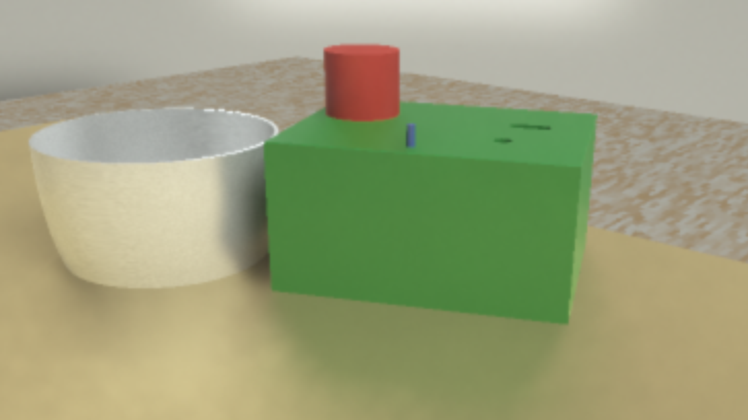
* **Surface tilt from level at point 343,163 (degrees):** 90
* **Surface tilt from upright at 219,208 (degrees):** 4
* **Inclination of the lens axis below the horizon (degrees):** 18
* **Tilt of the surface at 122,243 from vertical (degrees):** 8
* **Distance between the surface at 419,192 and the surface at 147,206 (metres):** 0.13
